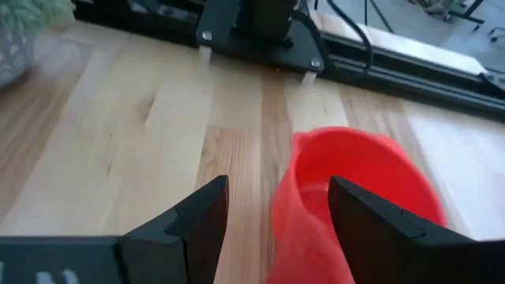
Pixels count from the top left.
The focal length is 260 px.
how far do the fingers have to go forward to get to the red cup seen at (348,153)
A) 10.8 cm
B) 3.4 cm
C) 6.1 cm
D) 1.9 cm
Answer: C)
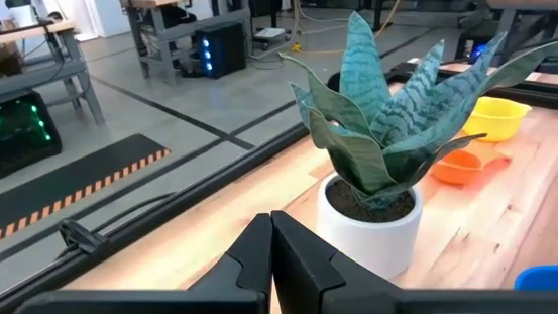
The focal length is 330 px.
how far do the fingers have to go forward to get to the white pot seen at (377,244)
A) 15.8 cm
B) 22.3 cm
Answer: A)
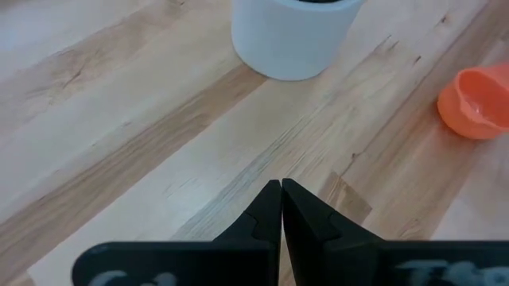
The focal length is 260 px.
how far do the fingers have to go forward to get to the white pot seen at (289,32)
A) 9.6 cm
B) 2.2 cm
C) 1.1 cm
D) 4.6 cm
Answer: A)
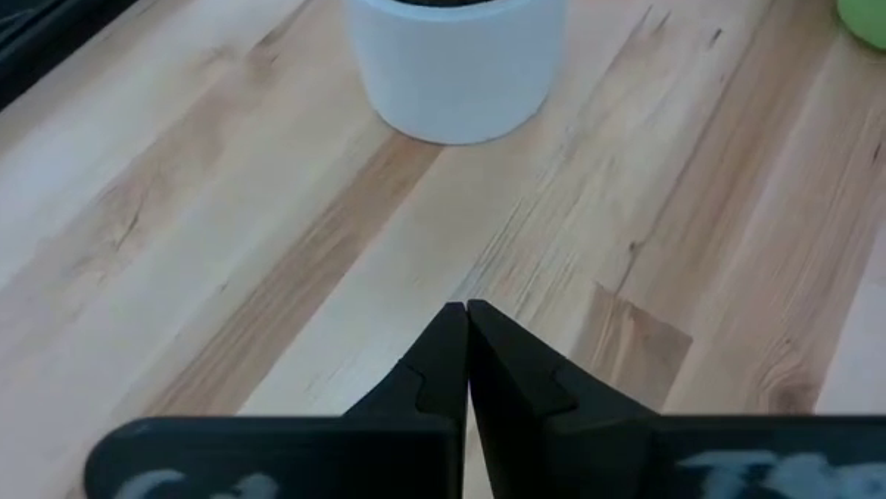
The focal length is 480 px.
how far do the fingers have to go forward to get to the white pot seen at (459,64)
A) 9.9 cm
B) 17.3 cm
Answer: A)
